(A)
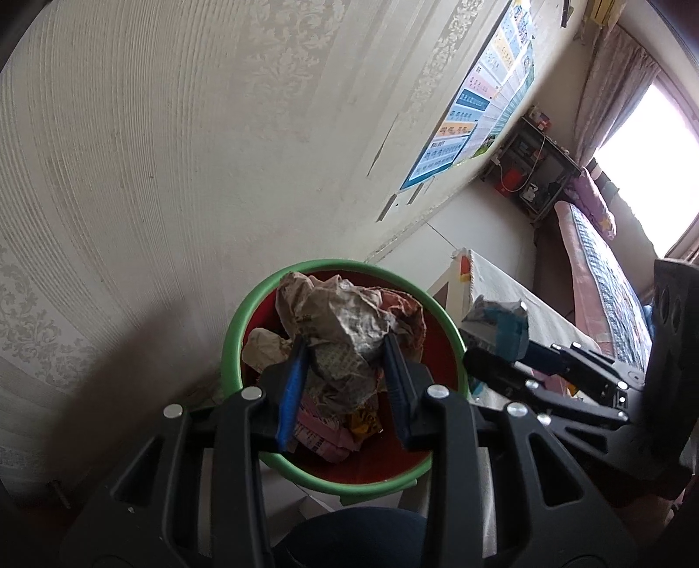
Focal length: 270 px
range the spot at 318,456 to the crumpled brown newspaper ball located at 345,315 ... 281 millimetres.
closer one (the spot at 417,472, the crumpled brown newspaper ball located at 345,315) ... The crumpled brown newspaper ball located at 345,315.
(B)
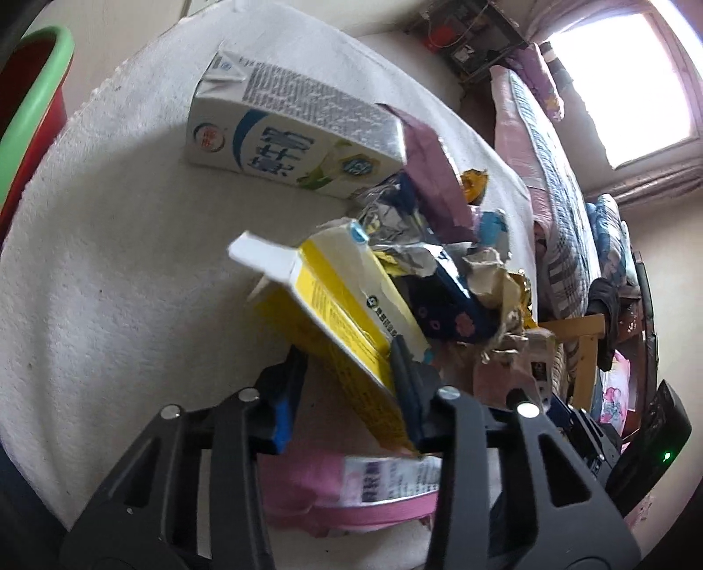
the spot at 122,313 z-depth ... 89 millimetres.
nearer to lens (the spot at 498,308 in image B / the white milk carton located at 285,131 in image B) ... The white milk carton located at 285,131 in image B.
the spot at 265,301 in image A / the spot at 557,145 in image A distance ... 2548 millimetres.
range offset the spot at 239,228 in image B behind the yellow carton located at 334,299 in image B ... 29 millimetres.
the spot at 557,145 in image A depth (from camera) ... 1567 millimetres.
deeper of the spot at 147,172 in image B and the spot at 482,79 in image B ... The spot at 482,79 in image B.
